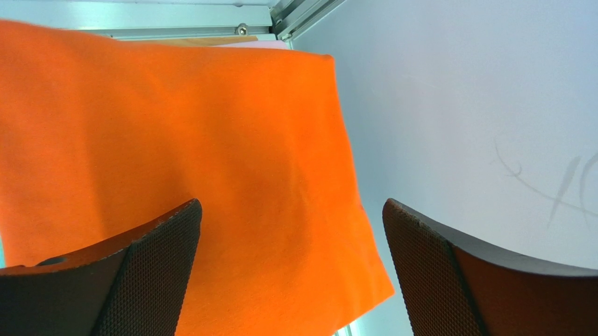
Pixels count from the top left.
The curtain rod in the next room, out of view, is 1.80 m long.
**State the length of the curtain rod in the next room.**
The curtain rod in the next room is 1.80 m long.

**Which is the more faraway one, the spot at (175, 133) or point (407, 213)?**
The spot at (175, 133).

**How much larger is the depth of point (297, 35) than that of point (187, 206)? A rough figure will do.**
Approx. 205 millimetres.

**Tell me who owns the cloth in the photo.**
The photo can't show who owns the cloth.

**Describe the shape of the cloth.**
Roughly rectangular

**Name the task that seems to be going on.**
Handling or folding a cloth

